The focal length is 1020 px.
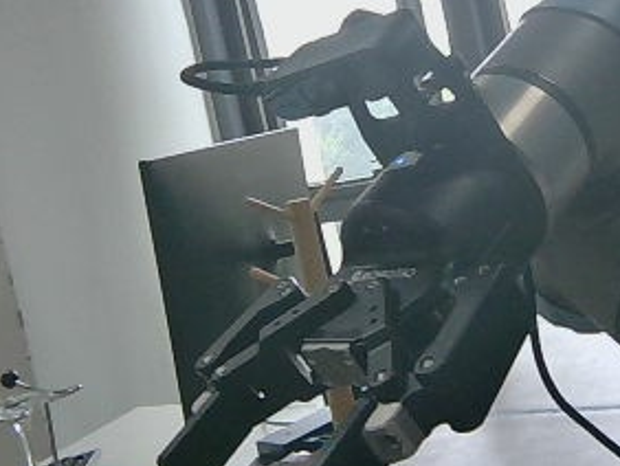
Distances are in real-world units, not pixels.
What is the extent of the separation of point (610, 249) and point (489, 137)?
3.99 inches

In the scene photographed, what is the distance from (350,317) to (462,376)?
62 millimetres

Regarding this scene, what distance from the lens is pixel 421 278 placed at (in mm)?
427

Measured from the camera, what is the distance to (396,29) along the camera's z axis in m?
0.431

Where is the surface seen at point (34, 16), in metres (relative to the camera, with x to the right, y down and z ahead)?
(-0.719, -0.569, 2.731)

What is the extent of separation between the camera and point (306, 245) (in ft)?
2.923

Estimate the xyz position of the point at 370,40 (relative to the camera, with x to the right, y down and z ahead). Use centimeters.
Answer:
(2.6, -8.3, 43.5)

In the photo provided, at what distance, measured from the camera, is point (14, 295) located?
8.389ft

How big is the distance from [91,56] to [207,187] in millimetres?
1754

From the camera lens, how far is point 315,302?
44.5 cm

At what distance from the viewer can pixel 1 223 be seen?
2.547m

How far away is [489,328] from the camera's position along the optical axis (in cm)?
40.5

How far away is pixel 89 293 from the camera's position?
2.786 meters

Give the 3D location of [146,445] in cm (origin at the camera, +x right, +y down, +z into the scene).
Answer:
(-25.6, 33.4, 169.5)

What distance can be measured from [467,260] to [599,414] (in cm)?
70.7

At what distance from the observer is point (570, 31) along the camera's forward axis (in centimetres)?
49.3
